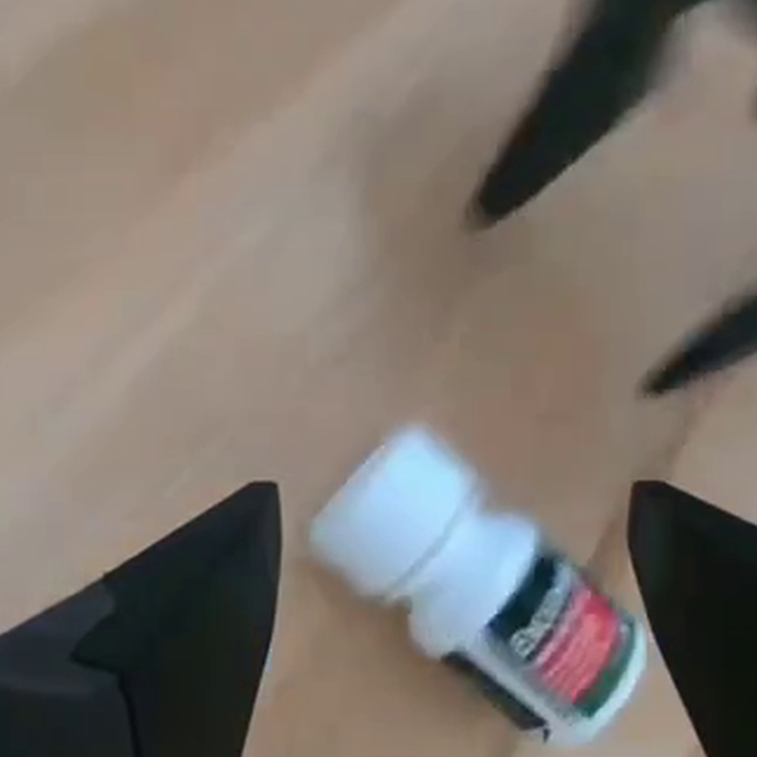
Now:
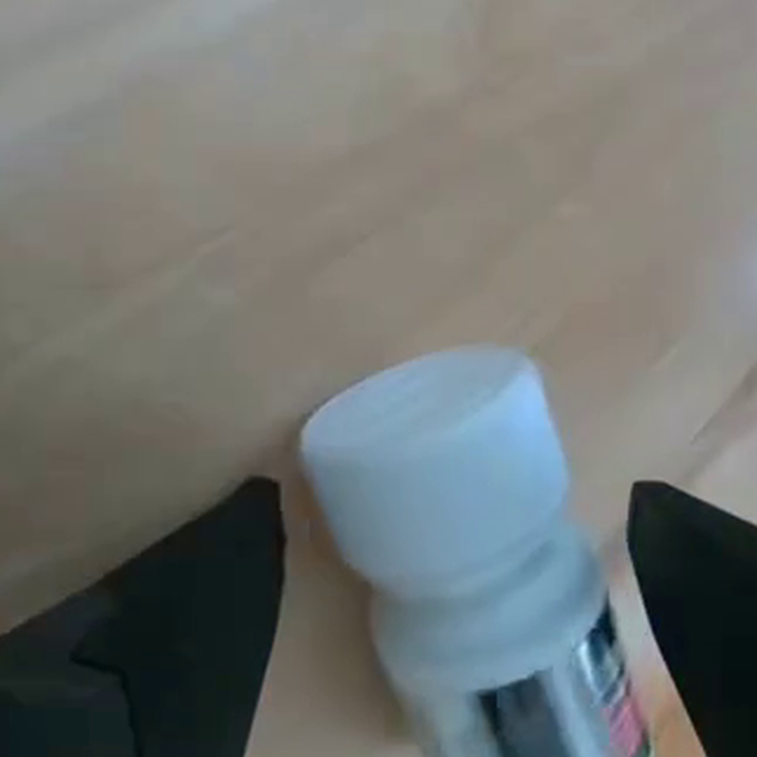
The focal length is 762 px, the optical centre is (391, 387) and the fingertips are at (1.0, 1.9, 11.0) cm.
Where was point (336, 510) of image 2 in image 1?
[329, 552]
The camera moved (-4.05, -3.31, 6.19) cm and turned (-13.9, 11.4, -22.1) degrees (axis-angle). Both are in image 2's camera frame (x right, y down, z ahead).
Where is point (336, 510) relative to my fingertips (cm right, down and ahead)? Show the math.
Match in image 1: (329, 552)
Lens distortion: small
Corrected for the turn = (329, 552) rotated by (13.9, -11.4, 22.1) degrees = (153, 306)
Parallax in y = 306 - 510 = -204 px
Pixels from centre = 306 - 387 = -81 px
Depth = (focal length * move down - pixels from centre * move ahead) / parallax = (762 * (-3.31) - (-81) * 6.19) / (-204) = (-2522.22 - (-501.39)) / (-204) = -2020.83 / (-204) = 9.9 cm
Right of the camera = (x - centre x) * depth / focal length = (336 - 391) * 9.9 / 762 = -0.7 cm
Down from the camera = (y - centre y) * depth / focal length = (510 - 387) * 9.9 / 762 = 1.6 cm
From the fingertips = (right, down, depth) - fingertips = (-0.7, 1.6, 9.9) - (1.0, 1.9, 11.0) = (-1.7, -0.3, -1.1) cm
Would closing now pinch that exact spot? yes
